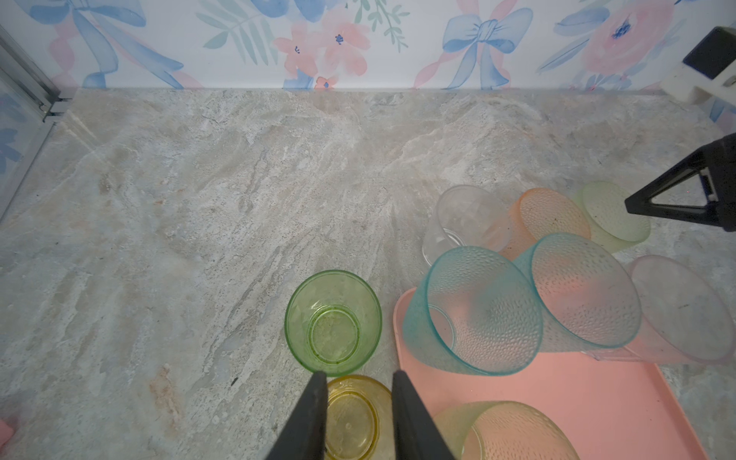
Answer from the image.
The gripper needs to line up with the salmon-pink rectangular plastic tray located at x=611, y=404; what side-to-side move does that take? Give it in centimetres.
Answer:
Just about 25.2 cm right.
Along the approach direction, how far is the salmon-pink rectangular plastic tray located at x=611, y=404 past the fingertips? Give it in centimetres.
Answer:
Still 9.5 cm.
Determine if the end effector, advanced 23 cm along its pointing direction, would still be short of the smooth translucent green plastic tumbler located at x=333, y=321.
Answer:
no
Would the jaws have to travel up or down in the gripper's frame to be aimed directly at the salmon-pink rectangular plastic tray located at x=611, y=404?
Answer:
You'd move down.
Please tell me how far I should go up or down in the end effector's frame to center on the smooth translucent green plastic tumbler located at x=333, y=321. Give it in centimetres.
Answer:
The gripper should go 10.9 cm down.
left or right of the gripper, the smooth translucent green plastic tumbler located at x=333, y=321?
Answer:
Left, that's it.
